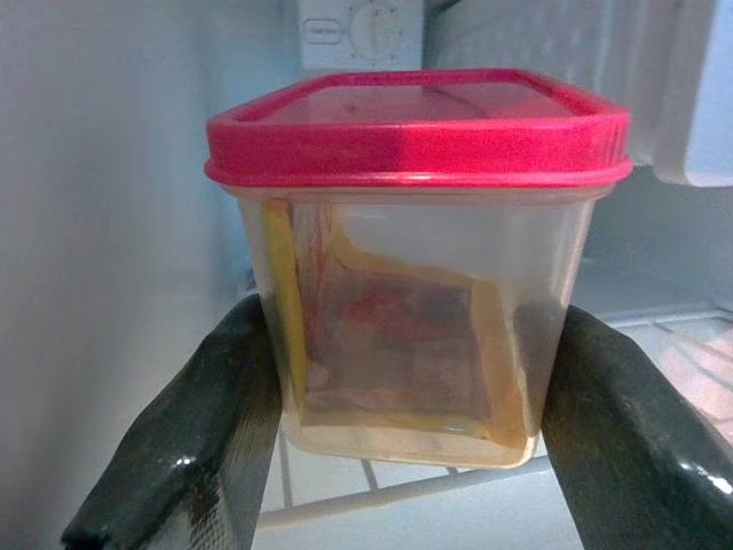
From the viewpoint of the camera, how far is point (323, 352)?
8.6 centimetres

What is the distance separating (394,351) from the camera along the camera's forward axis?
0.086 m

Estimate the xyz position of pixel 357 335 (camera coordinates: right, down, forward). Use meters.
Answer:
(-0.002, 0.012, 0.085)

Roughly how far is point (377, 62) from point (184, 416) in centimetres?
34.0

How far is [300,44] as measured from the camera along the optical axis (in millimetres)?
342

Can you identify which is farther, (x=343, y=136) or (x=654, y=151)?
(x=654, y=151)

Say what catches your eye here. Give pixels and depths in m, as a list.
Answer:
- red-lidded container [415,264]: 0.074 m
- thermostat dial [384,22]: 0.343 m

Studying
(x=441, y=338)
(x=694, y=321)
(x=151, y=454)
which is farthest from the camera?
(x=694, y=321)

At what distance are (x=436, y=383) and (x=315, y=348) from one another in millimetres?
24

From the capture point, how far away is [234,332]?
0.079 metres

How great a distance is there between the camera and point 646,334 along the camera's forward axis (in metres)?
0.306

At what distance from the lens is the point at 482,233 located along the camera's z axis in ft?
0.223

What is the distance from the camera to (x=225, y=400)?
0.065m

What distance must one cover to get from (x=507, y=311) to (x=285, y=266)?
0.036 metres

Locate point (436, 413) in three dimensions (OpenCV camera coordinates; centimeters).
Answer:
(1.3, 2.8, 9.3)

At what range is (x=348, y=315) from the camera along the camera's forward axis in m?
0.082

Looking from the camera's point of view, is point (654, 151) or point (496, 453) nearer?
point (496, 453)

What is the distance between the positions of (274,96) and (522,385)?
7.3 centimetres
